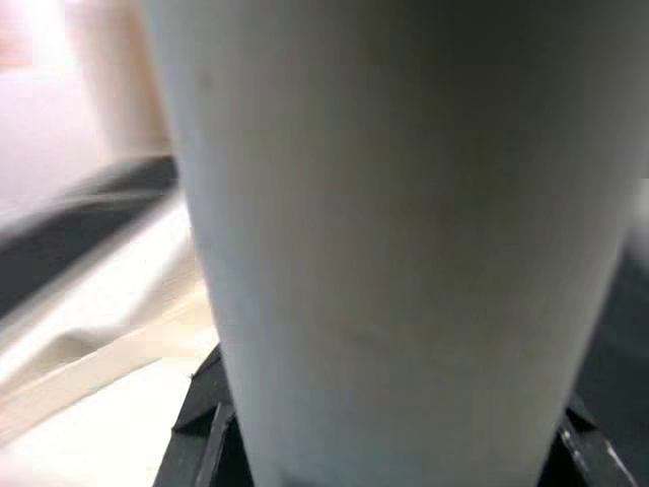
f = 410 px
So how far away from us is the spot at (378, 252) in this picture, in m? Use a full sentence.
Looking through the camera, the spot at (378, 252) is about 0.043 m away.
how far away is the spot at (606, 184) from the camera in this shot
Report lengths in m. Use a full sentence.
In this image, the depth of the spot at (606, 184) is roughly 0.043 m.
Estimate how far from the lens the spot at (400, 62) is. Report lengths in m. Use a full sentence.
The estimated depth of the spot at (400, 62) from the camera is 0.036 m.
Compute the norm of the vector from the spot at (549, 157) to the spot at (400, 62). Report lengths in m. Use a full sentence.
The estimated distance from the spot at (400, 62) to the spot at (549, 157) is 0.017 m.
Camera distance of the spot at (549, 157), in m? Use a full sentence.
The picture puts the spot at (549, 157) at a depth of 0.039 m.
